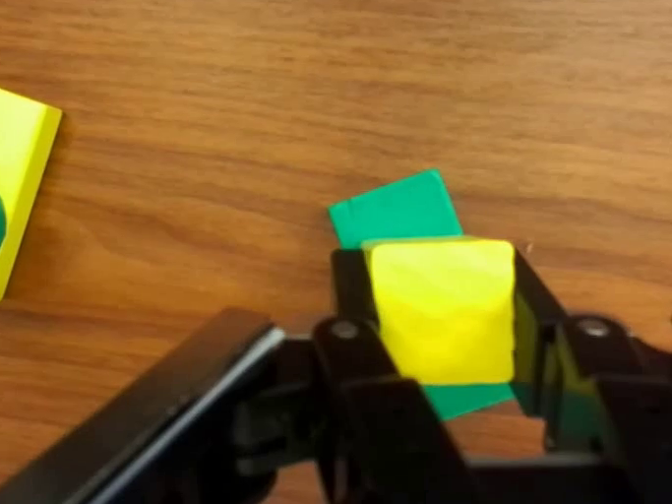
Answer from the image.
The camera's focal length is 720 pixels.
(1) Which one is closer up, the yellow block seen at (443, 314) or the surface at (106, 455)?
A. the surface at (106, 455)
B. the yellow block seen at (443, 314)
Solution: A
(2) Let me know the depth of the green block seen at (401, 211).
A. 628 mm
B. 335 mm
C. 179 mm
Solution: C
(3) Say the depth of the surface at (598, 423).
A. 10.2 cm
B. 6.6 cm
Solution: A
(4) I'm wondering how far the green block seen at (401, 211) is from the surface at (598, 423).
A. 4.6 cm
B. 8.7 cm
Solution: B
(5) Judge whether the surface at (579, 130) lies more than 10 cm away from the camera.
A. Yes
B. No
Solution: A
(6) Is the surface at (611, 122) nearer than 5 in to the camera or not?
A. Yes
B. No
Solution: B
